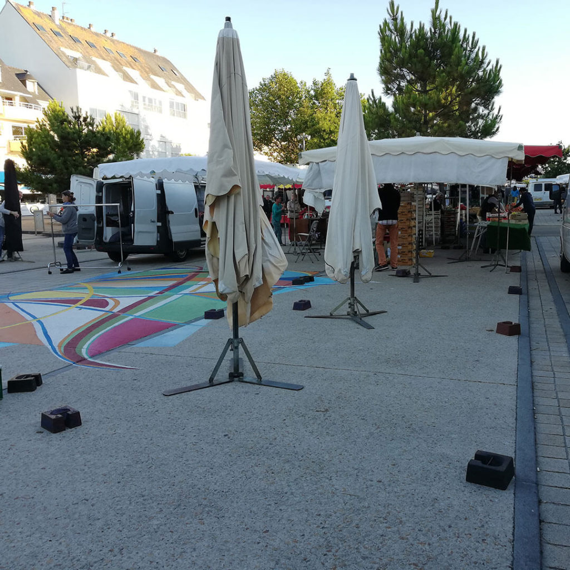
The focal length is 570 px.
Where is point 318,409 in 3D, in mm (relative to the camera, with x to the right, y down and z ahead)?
(256, 945, 4301)

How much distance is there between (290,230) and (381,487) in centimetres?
1697

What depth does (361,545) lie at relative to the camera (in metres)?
2.61

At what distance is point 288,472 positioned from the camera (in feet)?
10.9

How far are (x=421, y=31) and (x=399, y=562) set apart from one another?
27.5 metres

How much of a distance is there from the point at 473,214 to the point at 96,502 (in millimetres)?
18764

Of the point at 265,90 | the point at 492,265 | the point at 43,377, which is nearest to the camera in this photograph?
the point at 43,377

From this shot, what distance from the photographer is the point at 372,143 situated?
424 inches

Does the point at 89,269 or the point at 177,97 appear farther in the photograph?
the point at 177,97

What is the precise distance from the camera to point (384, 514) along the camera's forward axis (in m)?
2.86

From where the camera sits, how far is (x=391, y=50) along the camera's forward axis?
26594 mm

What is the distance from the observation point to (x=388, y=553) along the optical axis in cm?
254

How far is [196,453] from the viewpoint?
11.8 feet

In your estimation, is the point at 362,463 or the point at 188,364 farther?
the point at 188,364

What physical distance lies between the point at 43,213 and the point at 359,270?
24.8 m

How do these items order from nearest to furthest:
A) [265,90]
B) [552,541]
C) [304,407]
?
[552,541], [304,407], [265,90]

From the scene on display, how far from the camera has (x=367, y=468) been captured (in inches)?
132

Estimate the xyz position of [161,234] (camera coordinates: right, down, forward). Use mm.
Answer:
(-3133, -1280, 14383)

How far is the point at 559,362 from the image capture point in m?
5.46

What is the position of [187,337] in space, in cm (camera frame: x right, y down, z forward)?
(-116, 63, 674)

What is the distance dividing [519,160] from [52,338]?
8.64m

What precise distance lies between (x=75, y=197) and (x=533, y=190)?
45.4 m
